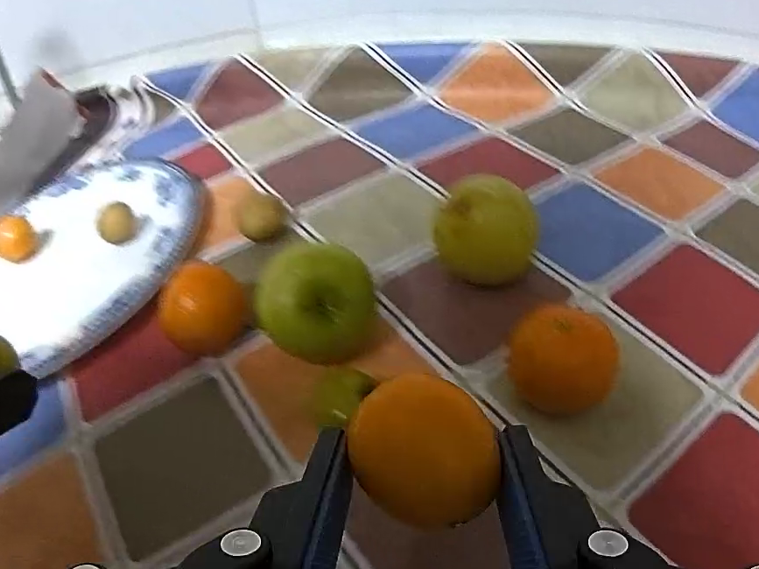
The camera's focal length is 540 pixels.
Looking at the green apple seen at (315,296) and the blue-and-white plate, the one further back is the blue-and-white plate.
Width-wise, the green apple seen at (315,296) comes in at five centimetres.
